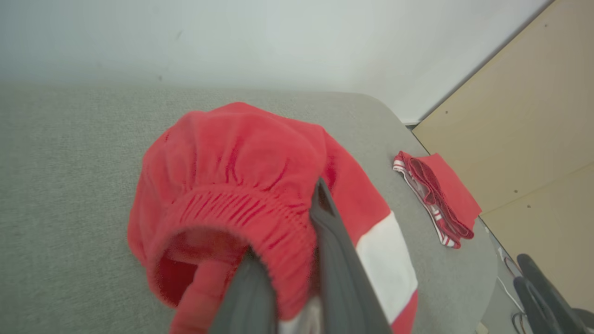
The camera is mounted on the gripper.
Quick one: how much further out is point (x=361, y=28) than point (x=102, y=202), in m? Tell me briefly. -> The camera's distance to point (x=361, y=28) is greater than its distance to point (x=102, y=202) by 0.394 metres.
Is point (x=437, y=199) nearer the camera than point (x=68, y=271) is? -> nope
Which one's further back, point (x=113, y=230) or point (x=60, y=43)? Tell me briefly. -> When point (x=113, y=230) and point (x=60, y=43) are compared by camera distance, the farther is point (x=60, y=43).
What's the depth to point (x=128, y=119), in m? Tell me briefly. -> Point (x=128, y=119) sits 0.232 metres from the camera.
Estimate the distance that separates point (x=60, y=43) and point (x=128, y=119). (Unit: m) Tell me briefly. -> The distance from point (x=60, y=43) to point (x=128, y=119) is 0.225 metres.
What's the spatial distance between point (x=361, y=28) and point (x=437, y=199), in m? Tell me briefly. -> Measured in 3D, the distance from point (x=361, y=28) to point (x=437, y=199) is 0.470 metres.
